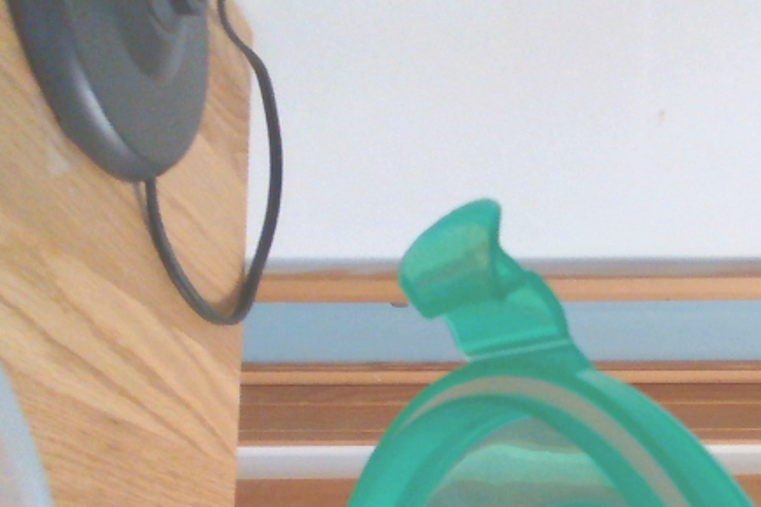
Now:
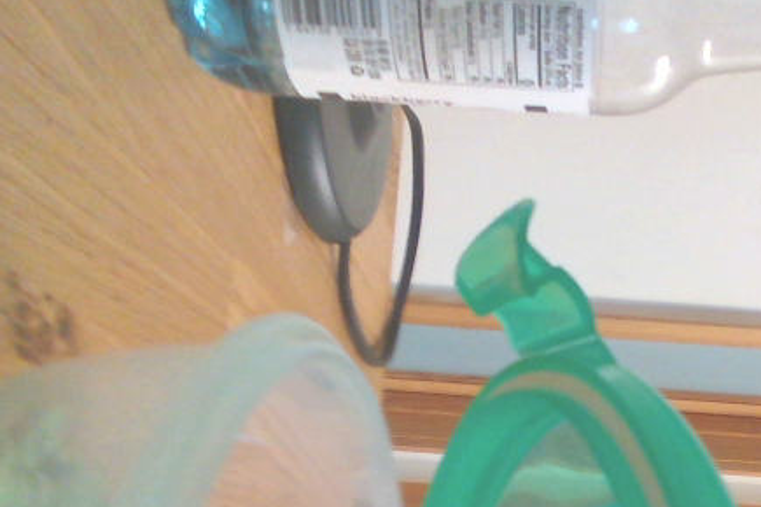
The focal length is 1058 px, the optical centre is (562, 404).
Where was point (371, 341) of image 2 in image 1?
[215, 298]
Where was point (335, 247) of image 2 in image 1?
[140, 186]
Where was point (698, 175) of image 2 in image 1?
[585, 109]
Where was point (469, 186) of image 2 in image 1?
[346, 140]
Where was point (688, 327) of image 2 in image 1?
[609, 281]
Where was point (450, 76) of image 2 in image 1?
out of view
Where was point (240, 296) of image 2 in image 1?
out of view
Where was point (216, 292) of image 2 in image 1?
out of view
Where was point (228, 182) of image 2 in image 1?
out of view
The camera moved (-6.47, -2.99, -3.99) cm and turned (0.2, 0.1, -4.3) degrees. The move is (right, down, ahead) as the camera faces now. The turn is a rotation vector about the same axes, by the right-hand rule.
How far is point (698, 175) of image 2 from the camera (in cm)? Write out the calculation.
Match in image 1: (585, 109)
Lens distortion: small
Corrected for the turn = (585, 109) rotated by (-0.2, -0.1, 4.3) degrees = (605, 115)
Shift in x = 605 - 698 = -93 px
Pixels from centre = 605 - 562 = 43 px
Depth = (focal length * move right - pixels from centre * move ahead) / shift = (1058 * (-6.47) - 43 * (-3.99)) / (-93) = (-6845.26 - (-171.57)) / (-93) = -6673.69 / (-93) = 71.8 cm
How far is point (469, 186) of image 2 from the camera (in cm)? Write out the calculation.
Match in image 1: (346, 140)
Lens distortion: small
Corrected for the turn = (346, 140) rotated by (-0.2, -0.1, 4.3) degrees = (365, 128)
Shift in x = 365 - 469 = -104 px
Pixels from centre = 365 - 562 = -197 px
Depth = (focal length * move right - pixels from centre * move ahead) / shift = (1058 * (-6.47) - (-197) * (-3.99)) / (-104) = (-6845.26 - 786.03) / (-104) = -7631.29 / (-104) = 73.4 cm
